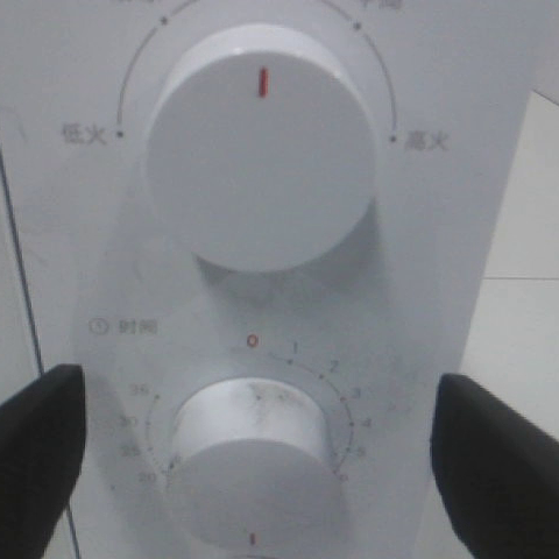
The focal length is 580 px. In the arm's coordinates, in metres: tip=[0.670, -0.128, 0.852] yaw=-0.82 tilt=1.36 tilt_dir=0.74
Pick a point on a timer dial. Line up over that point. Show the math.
Timer dial: at (247, 425)
Where the gripper would land: (267, 409)
Error right in the image ~ -0.004 m
Error up in the image ~ -0.002 m
Image right, in the arm's axes = (cos(yaw), sin(yaw)) = (cos(-0.82), sin(-0.82)) = (0.682, -0.731)
Image up, in the arm's axes = (-sin(yaw), cos(yaw)) = (0.731, 0.682)
Move = error right * image right + error up * image up = -0.004 * (0.682, -0.731) + (-0.002) * (0.731, 0.682) = (-0.004, 0.002) m
Goal = tip + move = (0.670, -0.128) + (-0.004, 0.002) = (0.666, -0.126) m
Length of the move = sqrt((-0.004)**2 + 0.002**2) = 0.004 m
Lined up before the move (within 0.02 m)? 0.004 < 0.02, so yes
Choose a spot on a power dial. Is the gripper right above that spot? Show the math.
Power dial: at (259, 151)
Where the gripper would land: (267, 409)
Error right in the image ~ -0.004 m
Error up in the image ~ -0.001 m
Image right, in the arm's axes = (cos(yaw), sin(yaw)) = (cos(-0.82), sin(-0.82)) = (0.682, -0.731)
Image up, in the arm's axes = (-sin(yaw), cos(yaw)) = (0.731, 0.682)
Move = error right * image right + error up * image up = -0.004 * (0.682, -0.731) + (-0.001) * (0.731, 0.682) = (-0.003, 0.002) m
Goal = tip + move = (0.670, -0.128) + (-0.003, 0.002) = (0.667, -0.126) m
Length of the move = sqrt((-0.003)**2 + 0.002**2) = 0.004 m
Lined up (within 0.02 m)? 0.004 < 0.02, so yes
